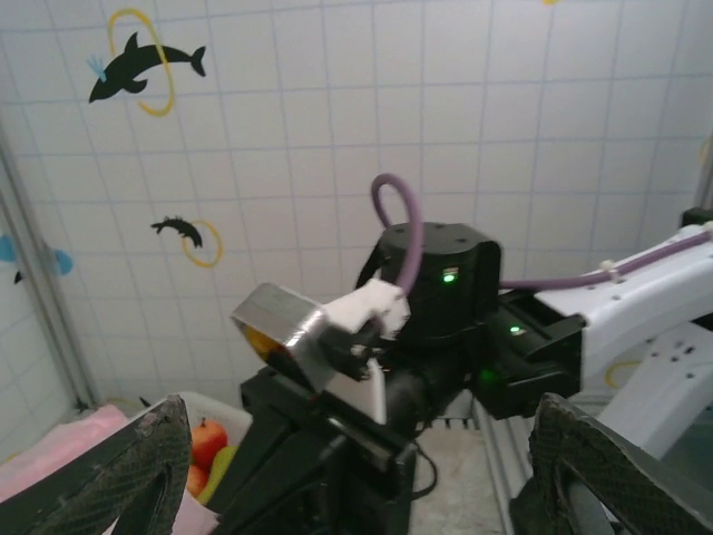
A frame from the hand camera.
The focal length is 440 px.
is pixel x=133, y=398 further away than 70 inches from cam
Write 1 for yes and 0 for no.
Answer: 0
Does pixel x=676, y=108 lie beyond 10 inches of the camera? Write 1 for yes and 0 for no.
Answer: 1
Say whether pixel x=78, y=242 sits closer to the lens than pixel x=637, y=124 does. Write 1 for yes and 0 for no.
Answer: 0
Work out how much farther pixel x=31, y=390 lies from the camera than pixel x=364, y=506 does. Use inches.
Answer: Roughly 20.9 inches.
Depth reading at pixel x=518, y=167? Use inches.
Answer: Roughly 24.2 inches.
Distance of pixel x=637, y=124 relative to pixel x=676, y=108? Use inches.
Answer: Roughly 1.9 inches.
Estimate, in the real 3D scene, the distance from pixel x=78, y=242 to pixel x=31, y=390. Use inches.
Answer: Roughly 10.5 inches.
